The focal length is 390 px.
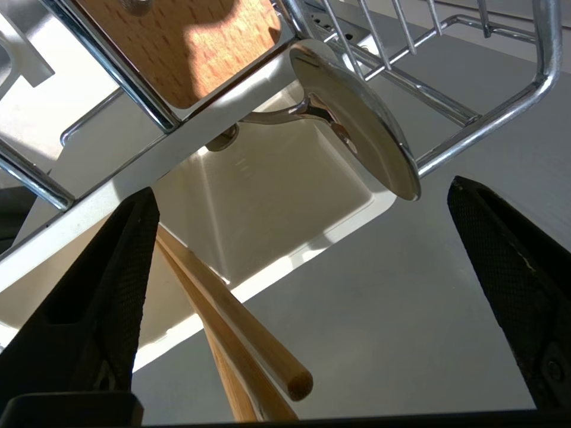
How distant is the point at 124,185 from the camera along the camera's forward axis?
14.0 cm

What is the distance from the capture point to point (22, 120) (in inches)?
25.49

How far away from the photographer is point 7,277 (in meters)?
0.145

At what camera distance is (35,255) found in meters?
0.144

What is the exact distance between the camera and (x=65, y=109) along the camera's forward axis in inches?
25.80

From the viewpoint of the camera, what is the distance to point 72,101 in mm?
651

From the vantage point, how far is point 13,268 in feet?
0.474
